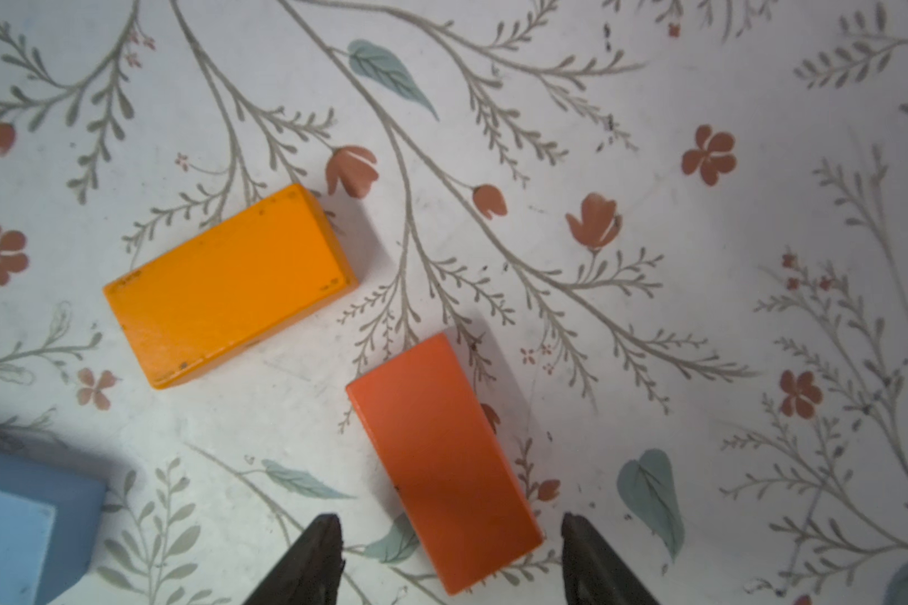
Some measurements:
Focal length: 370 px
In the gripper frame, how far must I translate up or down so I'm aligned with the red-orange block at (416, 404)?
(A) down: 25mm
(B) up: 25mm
(B)
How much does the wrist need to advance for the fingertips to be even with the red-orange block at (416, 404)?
18mm
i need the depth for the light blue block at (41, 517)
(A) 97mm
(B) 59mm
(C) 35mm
(A)
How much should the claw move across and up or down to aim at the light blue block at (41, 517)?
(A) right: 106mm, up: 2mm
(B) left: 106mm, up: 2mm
(B)
